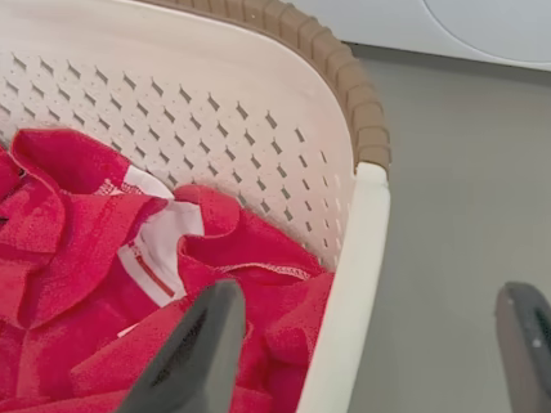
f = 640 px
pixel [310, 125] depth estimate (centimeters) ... 22.5
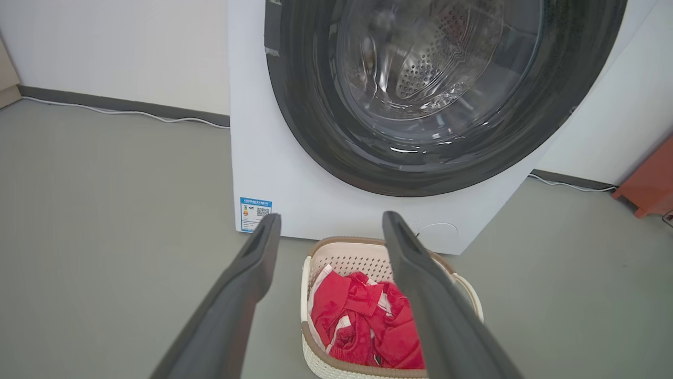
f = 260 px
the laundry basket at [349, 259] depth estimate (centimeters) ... 53.2
